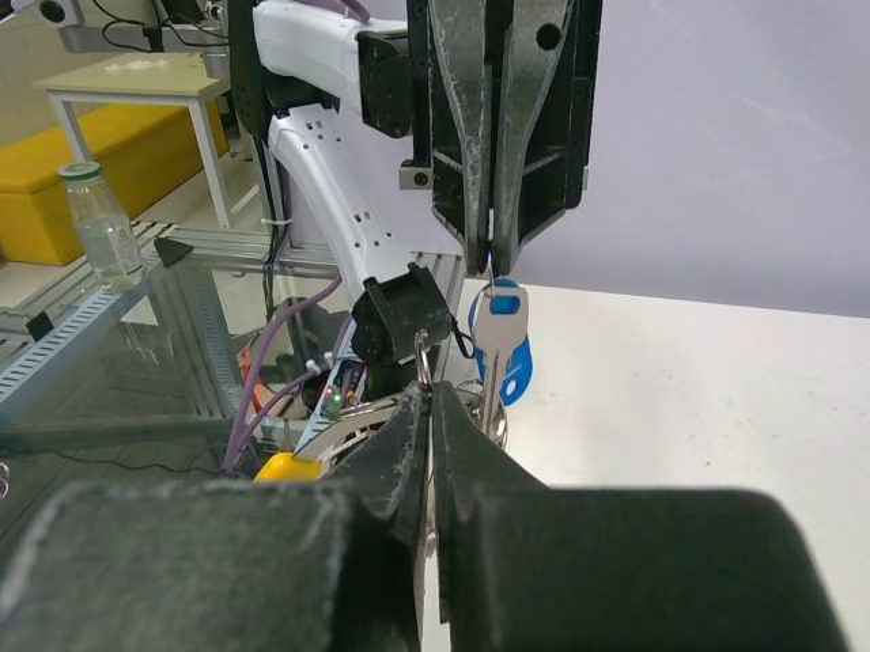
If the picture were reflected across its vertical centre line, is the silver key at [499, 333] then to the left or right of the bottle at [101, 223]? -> left
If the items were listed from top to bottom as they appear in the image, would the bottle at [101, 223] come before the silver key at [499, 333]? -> yes
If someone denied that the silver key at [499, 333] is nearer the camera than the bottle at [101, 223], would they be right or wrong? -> wrong
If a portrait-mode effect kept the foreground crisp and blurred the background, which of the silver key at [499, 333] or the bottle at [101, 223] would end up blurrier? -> the bottle
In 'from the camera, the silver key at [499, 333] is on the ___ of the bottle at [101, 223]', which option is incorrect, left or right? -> left
